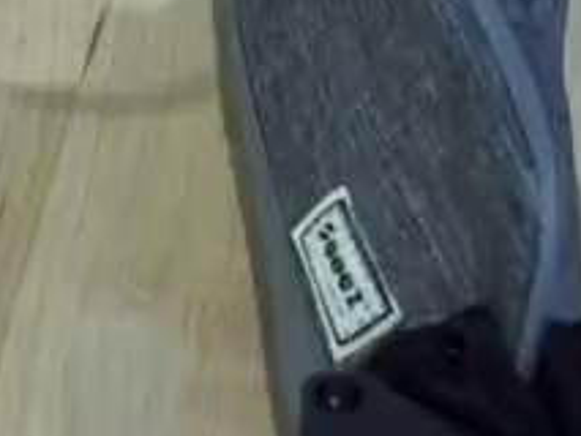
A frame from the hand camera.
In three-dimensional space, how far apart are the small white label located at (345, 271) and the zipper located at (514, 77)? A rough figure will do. Approximately 0.06 metres.
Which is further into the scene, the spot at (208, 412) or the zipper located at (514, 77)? The more distant is the spot at (208, 412).
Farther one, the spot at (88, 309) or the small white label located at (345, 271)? the spot at (88, 309)
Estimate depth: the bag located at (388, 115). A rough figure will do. 0.22 metres, roughly.
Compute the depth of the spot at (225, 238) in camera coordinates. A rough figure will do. It's roughly 0.29 metres from the lens.
